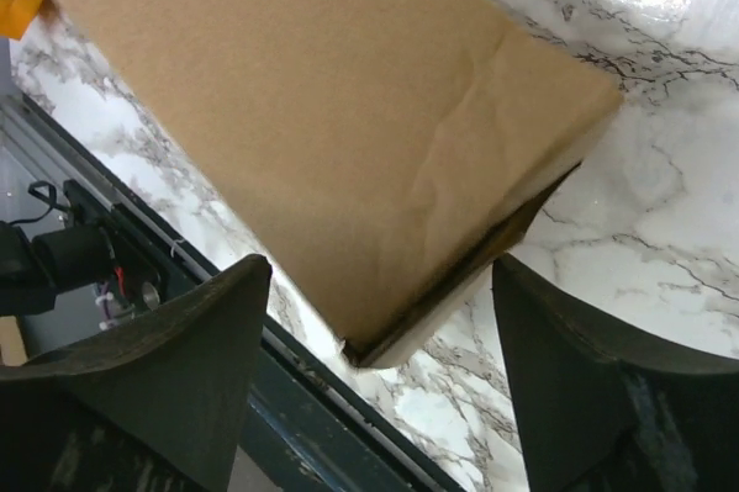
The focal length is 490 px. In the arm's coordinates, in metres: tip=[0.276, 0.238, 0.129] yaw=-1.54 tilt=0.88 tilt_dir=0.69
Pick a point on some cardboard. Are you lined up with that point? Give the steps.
Cardboard: at (363, 106)
Spot straight below the gripper: (378, 262)
Offset right in the image ≈ -0.016 m
Offset up in the image ≈ 0.047 m
Image right, in the arm's axes = (cos(yaw), sin(yaw)) = (cos(-1.54), sin(-1.54)) = (0.031, -1.000)
Image up, in the arm's axes = (-sin(yaw), cos(yaw)) = (1.000, 0.031)
Move = offset right × image right + offset up × image up = -0.016 × (0.031, -1.000) + 0.047 × (1.000, 0.031) = (0.047, 0.017) m
Goal = tip + move = (0.276, 0.238) + (0.047, 0.017) = (0.323, 0.255) m
Length of the move = √(0.047² + 0.017²) = 0.050 m
Lined up (within 0.02 m)? 0.050 ≥ 0.02, so no
